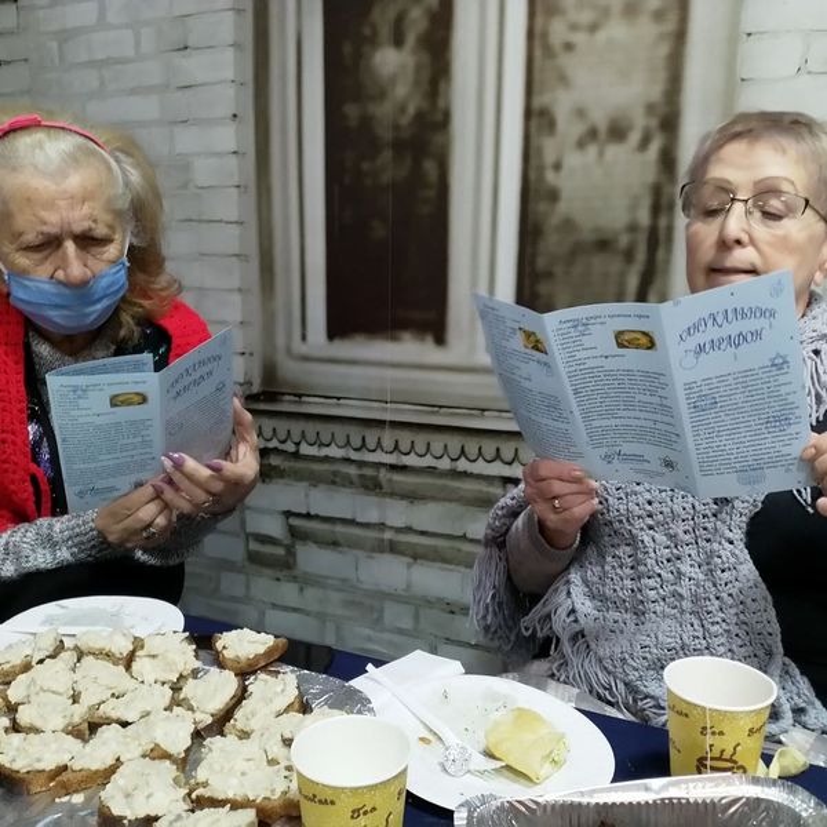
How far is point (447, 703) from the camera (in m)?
0.97
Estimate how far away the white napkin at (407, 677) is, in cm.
114.3
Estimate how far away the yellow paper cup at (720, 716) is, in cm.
83.4
